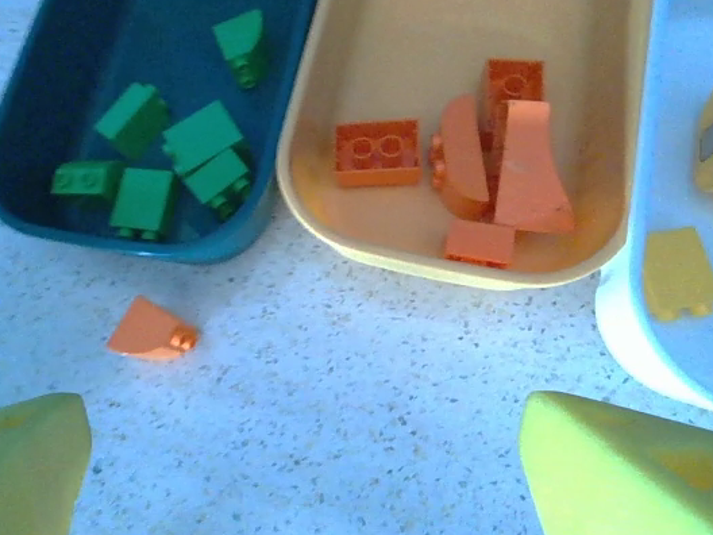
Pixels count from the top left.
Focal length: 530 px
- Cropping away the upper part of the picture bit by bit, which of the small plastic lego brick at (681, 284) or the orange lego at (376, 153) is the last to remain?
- The small plastic lego brick.
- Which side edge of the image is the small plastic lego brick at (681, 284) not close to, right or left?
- Left.
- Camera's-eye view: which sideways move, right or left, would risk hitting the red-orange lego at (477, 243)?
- Right.
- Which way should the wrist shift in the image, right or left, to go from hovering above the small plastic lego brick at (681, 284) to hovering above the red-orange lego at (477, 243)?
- Left.
